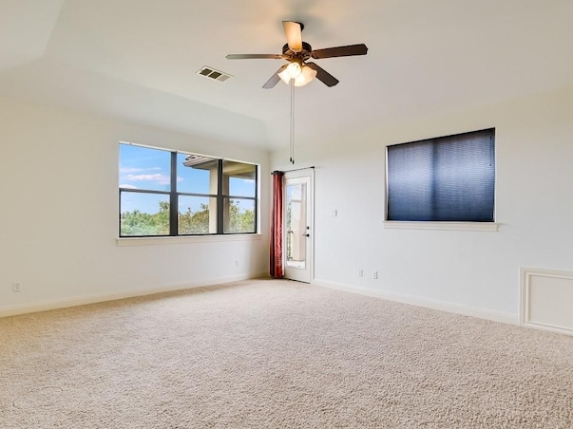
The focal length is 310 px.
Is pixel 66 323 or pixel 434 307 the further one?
pixel 434 307

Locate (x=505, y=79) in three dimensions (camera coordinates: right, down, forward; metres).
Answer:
(2.53, -1.57, 3.55)

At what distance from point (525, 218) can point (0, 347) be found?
5757mm

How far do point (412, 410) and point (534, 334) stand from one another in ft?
7.72

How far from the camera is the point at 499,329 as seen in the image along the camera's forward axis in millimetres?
3496

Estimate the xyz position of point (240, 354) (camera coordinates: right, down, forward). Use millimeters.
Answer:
(-417, 1287, 2823)

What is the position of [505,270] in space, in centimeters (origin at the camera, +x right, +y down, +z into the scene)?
(272, 69, 378)

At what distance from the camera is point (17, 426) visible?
185cm

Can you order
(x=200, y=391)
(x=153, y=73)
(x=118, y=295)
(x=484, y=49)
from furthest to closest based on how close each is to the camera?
(x=118, y=295)
(x=153, y=73)
(x=484, y=49)
(x=200, y=391)

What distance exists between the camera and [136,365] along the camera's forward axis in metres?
2.61

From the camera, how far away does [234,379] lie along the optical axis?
94.2 inches

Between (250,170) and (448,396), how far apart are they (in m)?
5.44

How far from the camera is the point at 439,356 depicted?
9.13ft

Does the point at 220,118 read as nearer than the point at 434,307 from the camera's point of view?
No

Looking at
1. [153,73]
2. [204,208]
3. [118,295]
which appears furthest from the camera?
[204,208]

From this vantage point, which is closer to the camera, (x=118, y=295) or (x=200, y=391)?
(x=200, y=391)

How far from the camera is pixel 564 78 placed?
131 inches

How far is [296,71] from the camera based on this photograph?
289cm

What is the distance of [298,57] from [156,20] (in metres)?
1.38

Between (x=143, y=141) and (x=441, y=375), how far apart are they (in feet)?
16.5

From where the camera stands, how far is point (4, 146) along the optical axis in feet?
12.8

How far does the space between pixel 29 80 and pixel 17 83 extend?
148 mm

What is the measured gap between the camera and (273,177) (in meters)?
6.56
